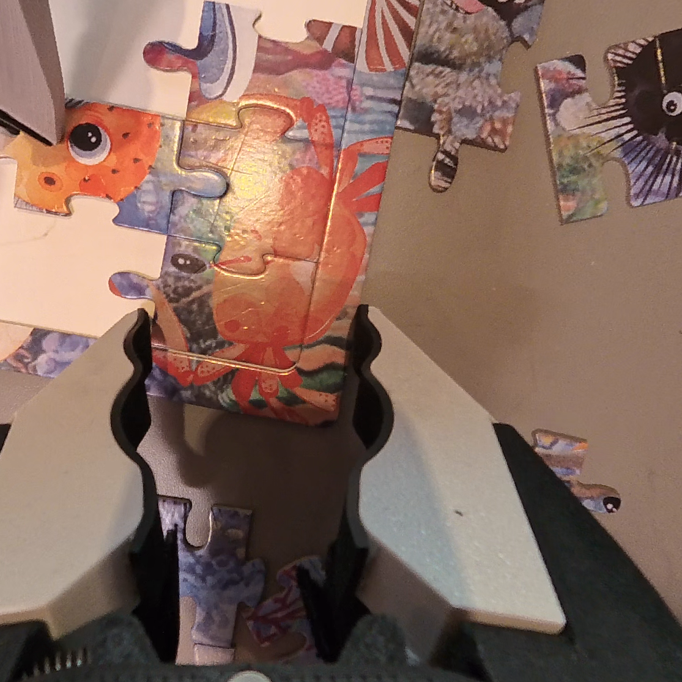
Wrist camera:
[INFO] the point at (10, 82) depth from viewpoint (m): 0.106
[INFO] distance from camera to the point at (489, 337) (m): 0.165
[INFO] farthest of the point at (473, 2) and the point at (437, 413): point at (473, 2)
[INFO] distance from camera to the point at (493, 26) (m): 0.159
[INFO] camera depth of the point at (347, 574) (m): 0.075
